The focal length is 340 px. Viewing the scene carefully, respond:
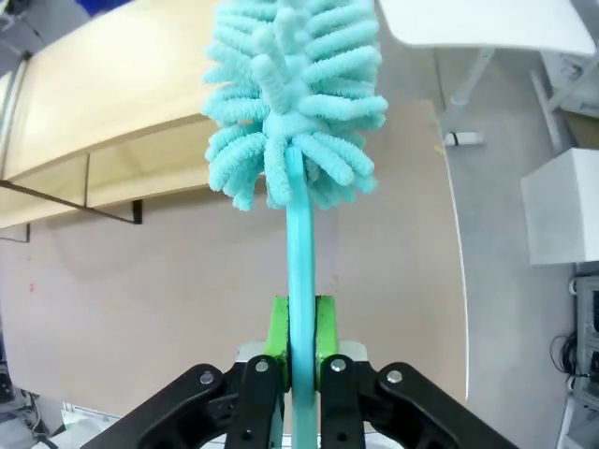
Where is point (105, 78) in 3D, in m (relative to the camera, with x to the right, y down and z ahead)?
(-0.207, -0.164, 0.295)

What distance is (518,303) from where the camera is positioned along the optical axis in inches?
50.85

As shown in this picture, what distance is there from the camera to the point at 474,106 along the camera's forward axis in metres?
1.429

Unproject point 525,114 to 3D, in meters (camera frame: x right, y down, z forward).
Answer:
(1.146, -0.592, 1.379)

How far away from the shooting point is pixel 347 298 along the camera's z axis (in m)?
0.562

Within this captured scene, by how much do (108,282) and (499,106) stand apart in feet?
5.784

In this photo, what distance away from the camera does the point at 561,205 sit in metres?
1.003

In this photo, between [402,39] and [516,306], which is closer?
[402,39]

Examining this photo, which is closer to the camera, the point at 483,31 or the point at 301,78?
the point at 301,78

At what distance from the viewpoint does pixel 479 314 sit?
1320 mm

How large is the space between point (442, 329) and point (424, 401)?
51.1cm

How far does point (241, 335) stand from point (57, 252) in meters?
0.512

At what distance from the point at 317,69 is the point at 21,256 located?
3.218 feet

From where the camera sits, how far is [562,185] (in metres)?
0.987

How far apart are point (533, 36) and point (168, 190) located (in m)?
0.854

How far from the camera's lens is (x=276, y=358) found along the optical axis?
0.355ft

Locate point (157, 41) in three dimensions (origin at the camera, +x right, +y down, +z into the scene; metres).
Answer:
(-0.145, -0.195, 0.289)

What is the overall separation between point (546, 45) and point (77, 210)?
1.053 metres

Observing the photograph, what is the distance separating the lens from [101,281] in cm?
64.6

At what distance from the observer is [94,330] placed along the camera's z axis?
0.638 metres

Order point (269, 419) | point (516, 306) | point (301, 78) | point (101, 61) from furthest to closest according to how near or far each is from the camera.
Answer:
point (516, 306)
point (101, 61)
point (301, 78)
point (269, 419)

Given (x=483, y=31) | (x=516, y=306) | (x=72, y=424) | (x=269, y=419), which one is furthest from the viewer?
(x=516, y=306)

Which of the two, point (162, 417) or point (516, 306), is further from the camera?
point (516, 306)
